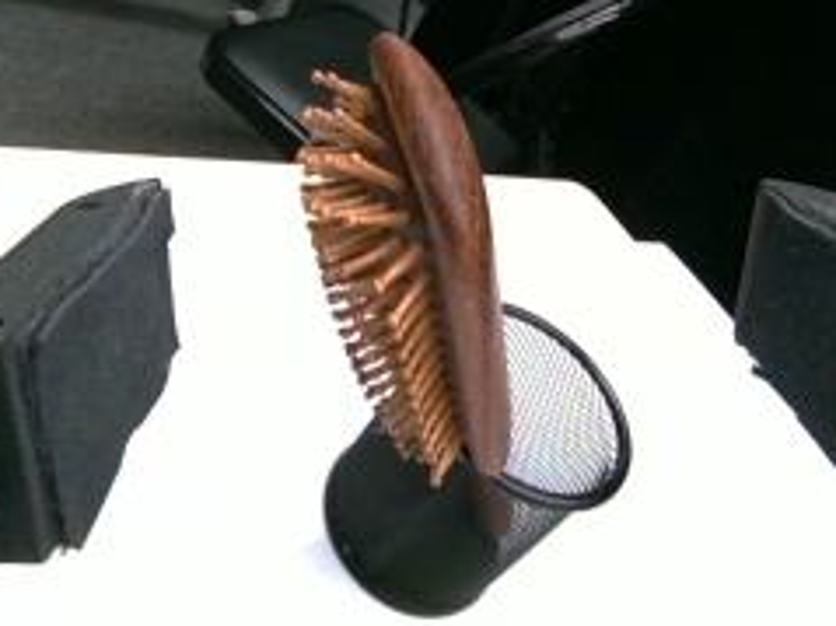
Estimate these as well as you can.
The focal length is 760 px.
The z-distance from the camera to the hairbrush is 16.8 centimetres.
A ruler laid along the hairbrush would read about 10.7 centimetres.
